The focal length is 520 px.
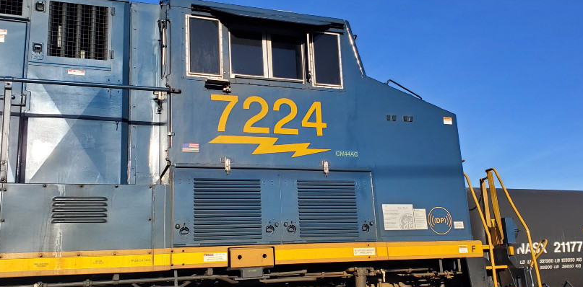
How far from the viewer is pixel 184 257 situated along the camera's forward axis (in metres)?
6.08

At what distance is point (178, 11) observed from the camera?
693cm

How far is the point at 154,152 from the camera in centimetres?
670

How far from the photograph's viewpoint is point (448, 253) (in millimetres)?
7043

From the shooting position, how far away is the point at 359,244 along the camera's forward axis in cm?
673

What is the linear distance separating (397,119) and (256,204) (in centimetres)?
247

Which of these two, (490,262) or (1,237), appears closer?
(1,237)

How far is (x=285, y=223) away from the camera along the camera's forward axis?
657 centimetres

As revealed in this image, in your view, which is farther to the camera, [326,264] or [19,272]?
[326,264]

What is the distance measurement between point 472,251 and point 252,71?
3.97 m

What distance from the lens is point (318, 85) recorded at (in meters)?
7.18

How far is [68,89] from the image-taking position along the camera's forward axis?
6.82m

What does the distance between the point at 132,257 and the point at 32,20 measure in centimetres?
344

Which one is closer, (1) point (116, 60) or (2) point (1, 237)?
(2) point (1, 237)

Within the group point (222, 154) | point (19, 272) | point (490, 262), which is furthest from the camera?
point (490, 262)

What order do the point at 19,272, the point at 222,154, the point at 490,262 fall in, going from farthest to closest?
the point at 490,262, the point at 222,154, the point at 19,272

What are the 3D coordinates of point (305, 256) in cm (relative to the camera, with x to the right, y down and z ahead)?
(17, 142, 646)

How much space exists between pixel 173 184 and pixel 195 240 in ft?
2.37

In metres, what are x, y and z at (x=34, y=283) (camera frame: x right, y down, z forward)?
(-2.80, 1.53, 5.71)

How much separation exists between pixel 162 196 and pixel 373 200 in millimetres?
2772

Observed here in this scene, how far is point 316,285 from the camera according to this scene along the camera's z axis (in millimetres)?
6937

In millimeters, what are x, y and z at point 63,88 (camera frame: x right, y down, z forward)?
(-2941, -713, 6809)

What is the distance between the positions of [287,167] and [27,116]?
3.30m
